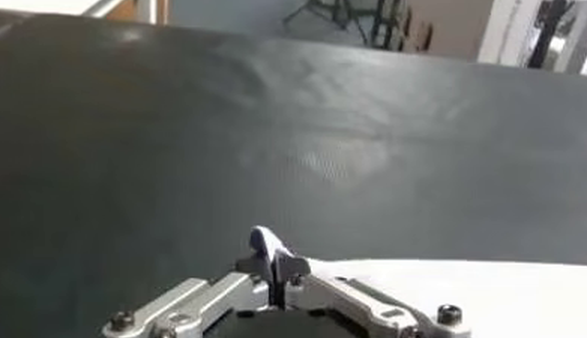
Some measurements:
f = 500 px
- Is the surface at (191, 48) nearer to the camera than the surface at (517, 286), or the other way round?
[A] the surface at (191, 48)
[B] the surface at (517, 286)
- B
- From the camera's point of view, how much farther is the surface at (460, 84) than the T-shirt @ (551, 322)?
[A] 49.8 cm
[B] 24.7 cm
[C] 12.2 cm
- B
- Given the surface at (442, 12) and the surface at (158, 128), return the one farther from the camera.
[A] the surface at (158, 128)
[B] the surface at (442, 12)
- B
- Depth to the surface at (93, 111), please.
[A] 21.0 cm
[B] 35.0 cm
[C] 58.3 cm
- B
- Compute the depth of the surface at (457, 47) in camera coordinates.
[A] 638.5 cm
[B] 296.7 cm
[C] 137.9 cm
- C
